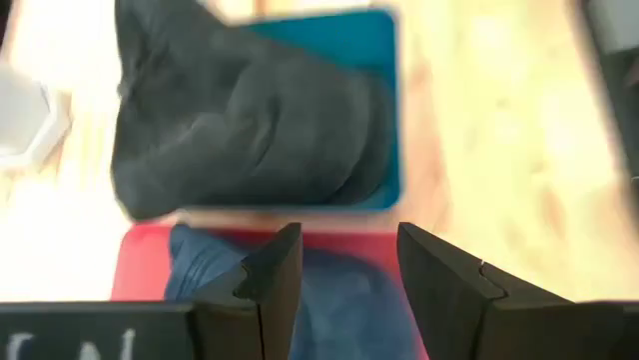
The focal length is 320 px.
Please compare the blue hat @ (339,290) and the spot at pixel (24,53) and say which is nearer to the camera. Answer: That's the blue hat @ (339,290).
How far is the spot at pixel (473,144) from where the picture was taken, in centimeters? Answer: 30.9 centimeters from the camera.
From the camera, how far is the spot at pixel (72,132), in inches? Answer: About 16.0 inches from the camera.
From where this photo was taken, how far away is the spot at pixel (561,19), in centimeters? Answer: About 32.5 centimeters.
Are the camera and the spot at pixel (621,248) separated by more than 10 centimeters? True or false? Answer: True.
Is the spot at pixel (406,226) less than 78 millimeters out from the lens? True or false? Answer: False.
